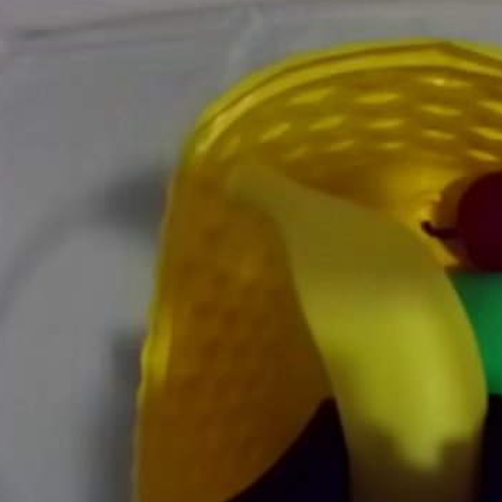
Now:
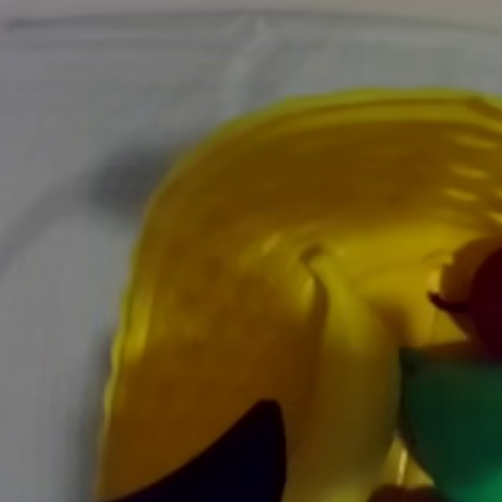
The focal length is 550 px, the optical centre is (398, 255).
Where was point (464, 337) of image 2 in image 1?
[455, 261]
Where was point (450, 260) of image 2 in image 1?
[438, 198]
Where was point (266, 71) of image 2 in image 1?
[262, 51]
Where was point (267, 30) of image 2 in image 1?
[260, 16]
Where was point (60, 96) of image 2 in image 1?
[75, 93]
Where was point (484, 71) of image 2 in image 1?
[456, 34]
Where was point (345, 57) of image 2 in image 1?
[332, 33]
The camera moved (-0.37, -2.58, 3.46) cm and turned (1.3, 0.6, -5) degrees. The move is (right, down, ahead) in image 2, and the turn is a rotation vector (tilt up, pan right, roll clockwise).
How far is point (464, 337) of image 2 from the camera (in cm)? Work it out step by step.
Same point in image 1: (455, 261)
Lens distortion: small
With the camera's turn undone = (455, 261) rotated by (-1.3, -0.6, 5) degrees = (448, 278)
Parallax in y = 278 − 337 = -59 px
Pixels from centre = 278 − 255 = 23 px
Depth = (focal length × move down − pixels from centre × move ahead) / parallax = (550 × (-2.58) − 23 × 3.46) / (-59) = (-1419 − 79.58) / (-59) = -1498.58 / (-59) = 25.4 cm
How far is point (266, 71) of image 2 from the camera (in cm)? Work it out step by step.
Same point in image 1: (262, 51)
Lens distortion: too large to triangulate
Depth by eye ≈ 30.1 cm
